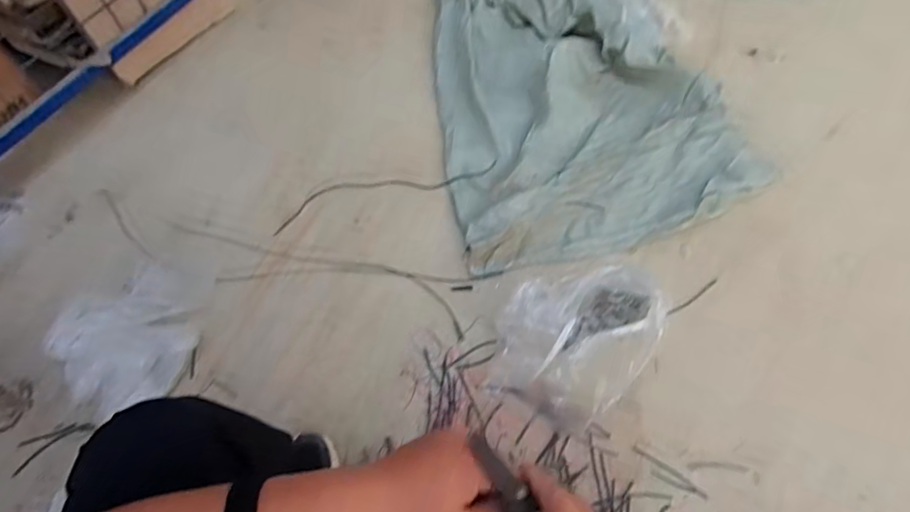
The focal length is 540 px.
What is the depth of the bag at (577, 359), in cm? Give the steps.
Opposite edges: (496, 328), (663, 328)
Actual size ≈ 26.7 cm
Apparent size = 663 − 496 = 167 px
Distance from the camera = focal length × actual size ÷ apparent size = 540 × 26.7 ÷ 167 = 86.3 cm
